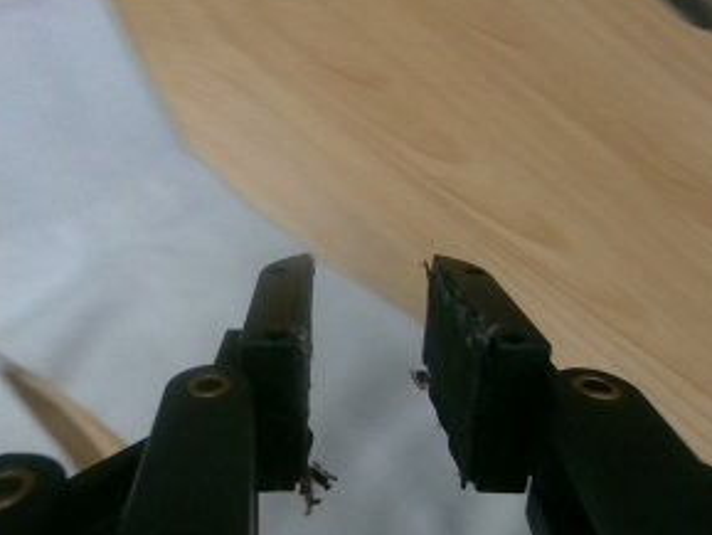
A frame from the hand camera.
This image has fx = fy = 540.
Query: What depth would a depth sensor at the camera report for point (77, 361)? Reply in plain English.
Result: The camera is separated from point (77, 361) by 6.1 in.
Query: Point (282, 336) to point (617, 390), how far? Reply in plain English.
Result: Between point (282, 336) and point (617, 390), the distance is 1.8 in.
Query: From where this photo was taken, how far away is point (617, 390)? Reply in plain English.
Result: From where the picture was taken, point (617, 390) is about 2.9 in away.
